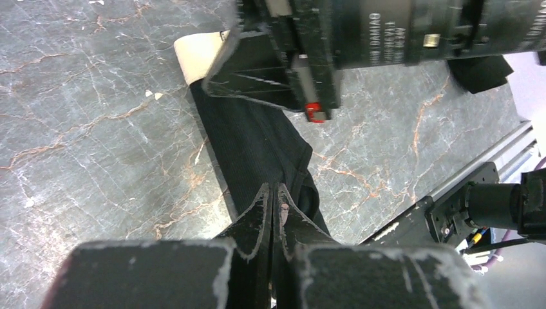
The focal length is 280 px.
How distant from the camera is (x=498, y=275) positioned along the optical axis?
17.53 inches

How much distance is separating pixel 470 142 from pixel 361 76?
0.249 metres

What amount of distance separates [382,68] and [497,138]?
0.994 feet

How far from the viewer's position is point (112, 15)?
0.211 m

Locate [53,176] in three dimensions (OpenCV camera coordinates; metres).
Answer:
(-0.150, 0.014, 0.185)

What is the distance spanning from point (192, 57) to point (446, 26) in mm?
175

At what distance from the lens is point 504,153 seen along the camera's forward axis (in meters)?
0.500

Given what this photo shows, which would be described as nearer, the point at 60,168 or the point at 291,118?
the point at 60,168

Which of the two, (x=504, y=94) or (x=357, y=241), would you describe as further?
(x=504, y=94)

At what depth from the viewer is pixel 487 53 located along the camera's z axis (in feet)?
0.392

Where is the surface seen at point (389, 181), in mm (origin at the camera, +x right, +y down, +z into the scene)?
(138, 32, 344)

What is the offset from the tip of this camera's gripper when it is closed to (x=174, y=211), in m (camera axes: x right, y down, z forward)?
(-0.080, 0.026, 0.071)

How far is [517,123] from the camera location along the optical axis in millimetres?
539

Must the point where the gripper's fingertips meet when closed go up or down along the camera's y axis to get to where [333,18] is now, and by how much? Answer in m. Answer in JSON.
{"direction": "up", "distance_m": 0.076}

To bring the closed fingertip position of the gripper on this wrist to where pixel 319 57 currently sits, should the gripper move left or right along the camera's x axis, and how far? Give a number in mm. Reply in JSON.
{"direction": "right", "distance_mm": 20}

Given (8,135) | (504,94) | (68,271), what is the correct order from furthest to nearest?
1. (504,94)
2. (8,135)
3. (68,271)

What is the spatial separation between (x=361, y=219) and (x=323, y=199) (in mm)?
59

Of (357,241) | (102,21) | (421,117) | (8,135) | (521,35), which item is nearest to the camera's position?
(521,35)

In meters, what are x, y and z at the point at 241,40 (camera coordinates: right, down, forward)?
(-0.019, -0.060, 0.145)

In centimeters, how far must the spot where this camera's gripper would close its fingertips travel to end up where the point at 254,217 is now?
5.4

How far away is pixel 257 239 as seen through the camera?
0.077 meters

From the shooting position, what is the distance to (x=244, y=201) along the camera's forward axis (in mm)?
232

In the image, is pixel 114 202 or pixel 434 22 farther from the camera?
pixel 114 202

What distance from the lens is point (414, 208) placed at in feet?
1.192

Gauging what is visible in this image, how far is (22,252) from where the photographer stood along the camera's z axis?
174 mm

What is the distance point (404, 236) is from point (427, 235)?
0.046 meters
